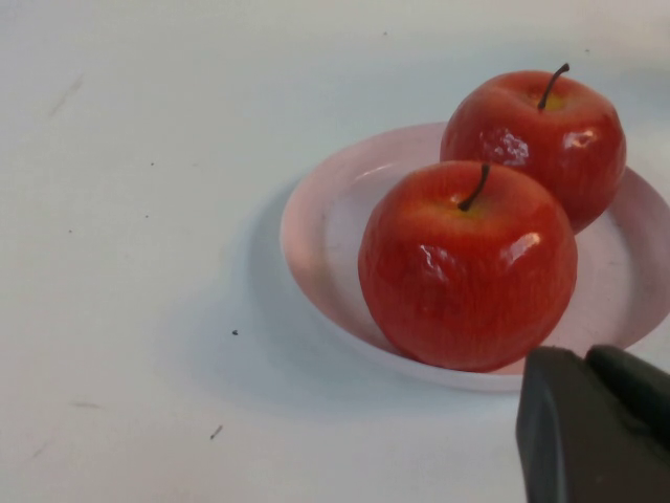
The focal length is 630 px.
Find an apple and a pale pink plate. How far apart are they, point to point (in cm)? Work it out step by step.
Apple: at (468, 250), depth ≈ 21.3 cm
Pale pink plate: at (620, 303), depth ≈ 28.8 cm
Gap in the image plane ≈ 8.7 cm
Depth gap = 28.8 - 21.3 = 7.5 cm
Distance = sqrt(gap in the image plane^2 + depth gap^2) = sqrt(8.7^2 + 7.5^2) = 11.5 cm
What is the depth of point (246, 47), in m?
0.505
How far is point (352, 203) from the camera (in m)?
0.346
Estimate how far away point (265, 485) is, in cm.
23.1
